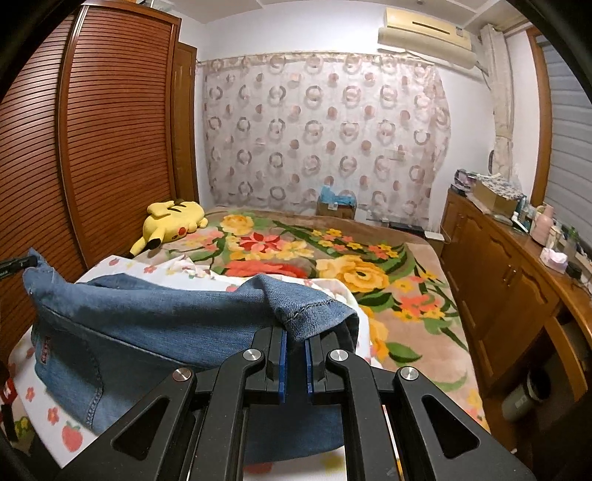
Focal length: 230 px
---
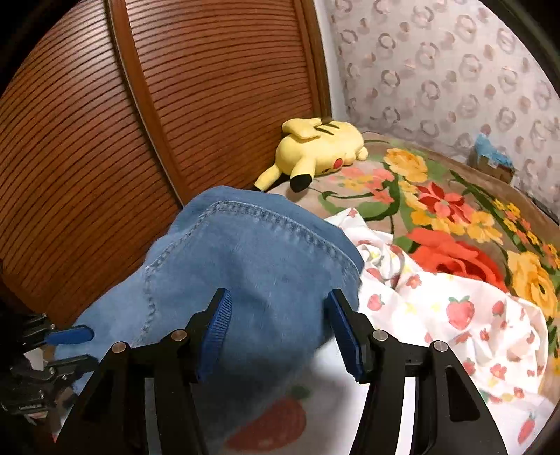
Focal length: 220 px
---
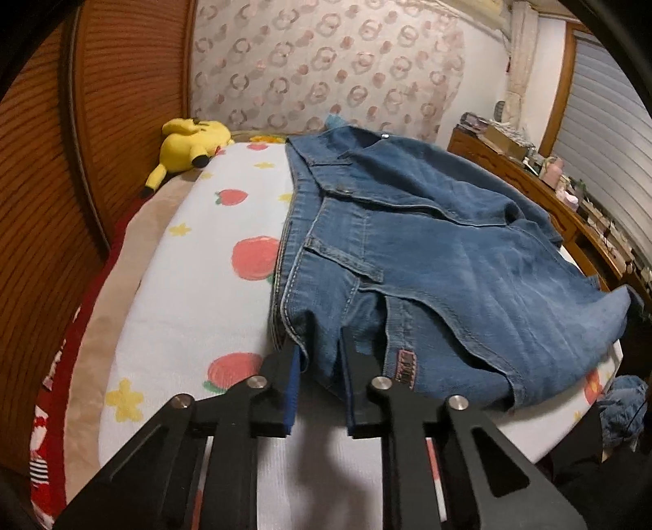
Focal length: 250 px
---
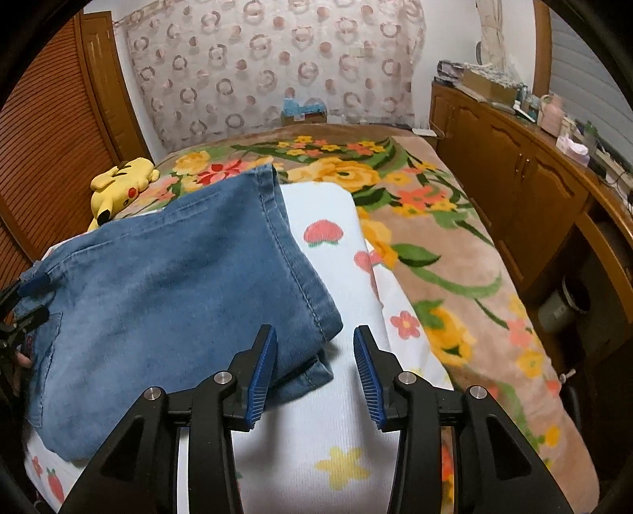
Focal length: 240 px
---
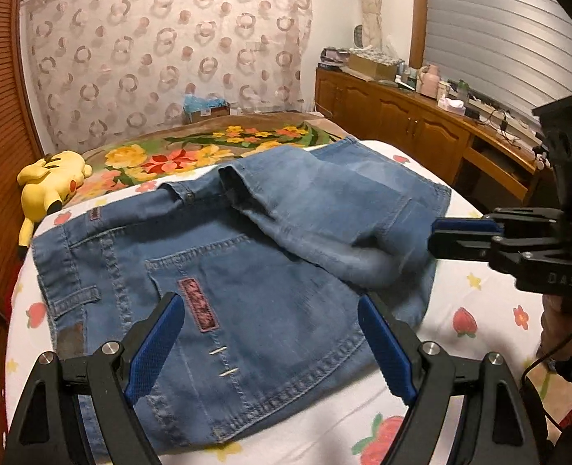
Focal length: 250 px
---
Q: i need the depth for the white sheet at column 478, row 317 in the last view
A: Around 19.9 cm.
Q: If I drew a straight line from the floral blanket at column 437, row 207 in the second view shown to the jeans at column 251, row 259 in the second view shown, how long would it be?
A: It comes to 74.0 cm.
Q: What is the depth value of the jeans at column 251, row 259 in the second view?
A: Its depth is about 12.1 cm.
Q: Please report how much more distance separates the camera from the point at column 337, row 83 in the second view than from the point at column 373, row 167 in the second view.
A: 68.9 cm behind.
